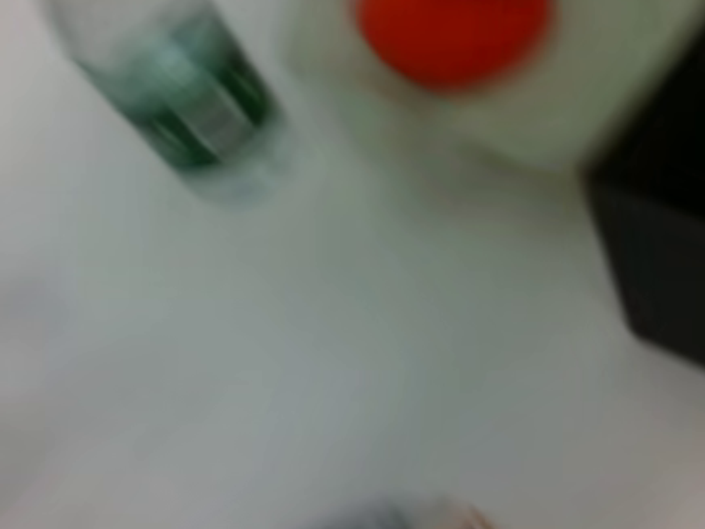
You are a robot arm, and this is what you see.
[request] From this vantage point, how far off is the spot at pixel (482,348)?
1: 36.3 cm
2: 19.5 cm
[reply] 1
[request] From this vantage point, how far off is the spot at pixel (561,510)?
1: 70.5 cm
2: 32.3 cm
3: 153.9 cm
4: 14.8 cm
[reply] 2
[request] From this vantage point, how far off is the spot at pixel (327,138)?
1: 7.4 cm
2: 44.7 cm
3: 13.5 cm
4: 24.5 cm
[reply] 2
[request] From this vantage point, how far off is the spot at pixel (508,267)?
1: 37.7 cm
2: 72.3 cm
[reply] 1
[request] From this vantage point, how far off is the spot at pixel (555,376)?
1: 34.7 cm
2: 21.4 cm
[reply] 1
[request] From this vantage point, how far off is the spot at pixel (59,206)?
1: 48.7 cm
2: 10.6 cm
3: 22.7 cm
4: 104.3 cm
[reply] 1
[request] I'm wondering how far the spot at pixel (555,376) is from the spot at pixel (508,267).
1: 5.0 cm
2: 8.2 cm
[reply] 1
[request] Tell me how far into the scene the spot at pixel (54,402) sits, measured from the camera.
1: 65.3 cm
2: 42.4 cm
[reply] 2
